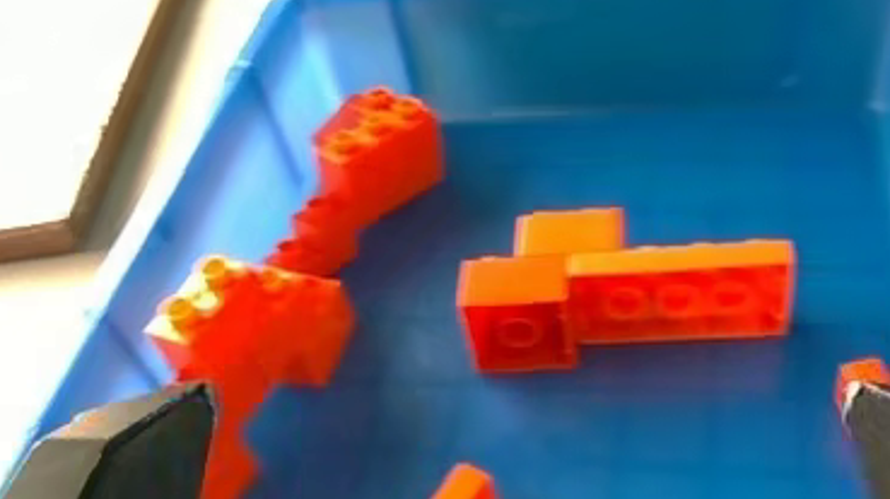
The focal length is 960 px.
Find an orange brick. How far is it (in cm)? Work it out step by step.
Position in the image: (700, 290)
Opposite edges: (570, 297), (792, 287)
Span in the image = √((792 − 570)² + (297 − 287)²) = 222 px
True span ≈ 5.7 cm
Distance from the camera = focal length × true span ÷ span in the image = 960 × 5.7 ÷ 222 = 24.6 cm
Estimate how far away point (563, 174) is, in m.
0.323
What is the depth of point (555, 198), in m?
0.316
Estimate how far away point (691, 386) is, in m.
0.254
